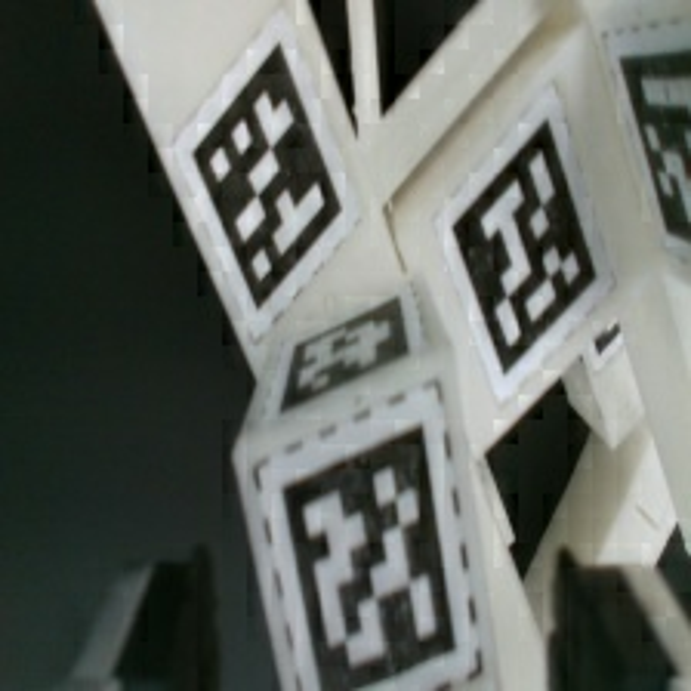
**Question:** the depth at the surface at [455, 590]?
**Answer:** Estimated at 7 cm.

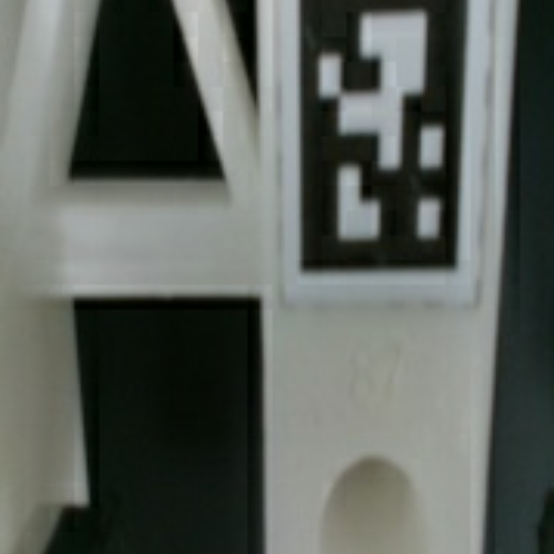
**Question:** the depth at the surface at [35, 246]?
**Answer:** Estimated at 8 cm.

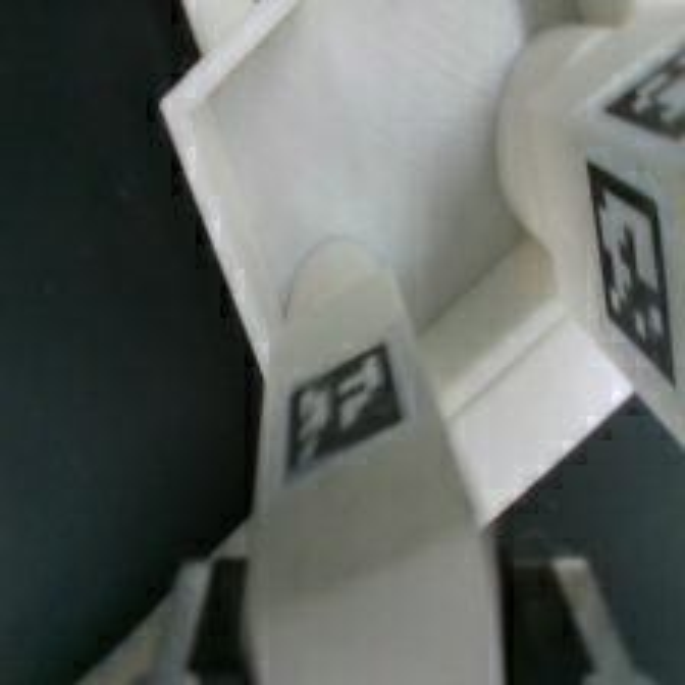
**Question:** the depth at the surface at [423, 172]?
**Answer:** Estimated at 14 cm.

